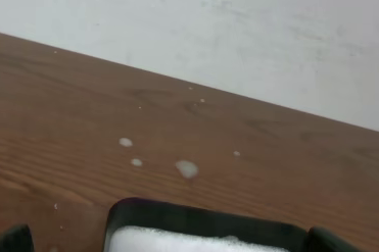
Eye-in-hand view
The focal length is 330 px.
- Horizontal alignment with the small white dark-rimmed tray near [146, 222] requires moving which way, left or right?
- Left, I think.
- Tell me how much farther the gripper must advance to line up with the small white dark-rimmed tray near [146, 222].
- Close to 0.147 meters.
